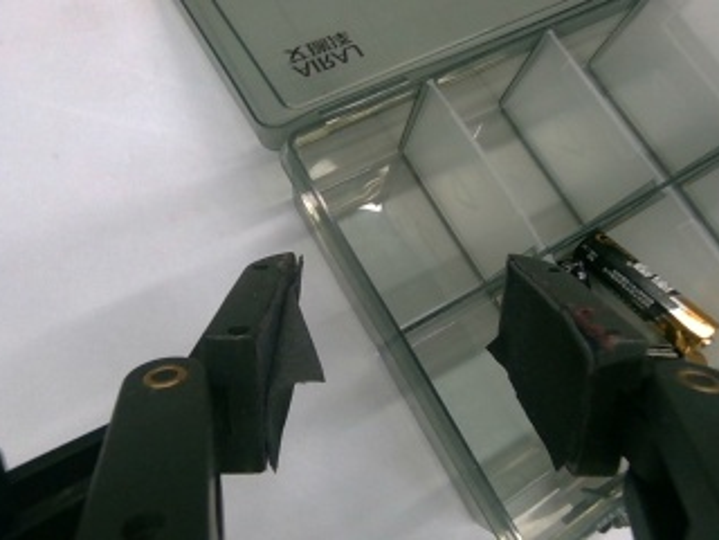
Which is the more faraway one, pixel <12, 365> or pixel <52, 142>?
pixel <52, 142>
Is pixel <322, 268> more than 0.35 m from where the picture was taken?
no
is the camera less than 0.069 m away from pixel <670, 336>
no
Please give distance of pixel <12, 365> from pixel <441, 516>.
0.142 m
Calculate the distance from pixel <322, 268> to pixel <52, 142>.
0.107 m
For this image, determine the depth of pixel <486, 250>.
0.167 m
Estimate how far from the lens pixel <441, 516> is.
0.153 m
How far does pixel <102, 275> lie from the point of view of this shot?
0.161 m
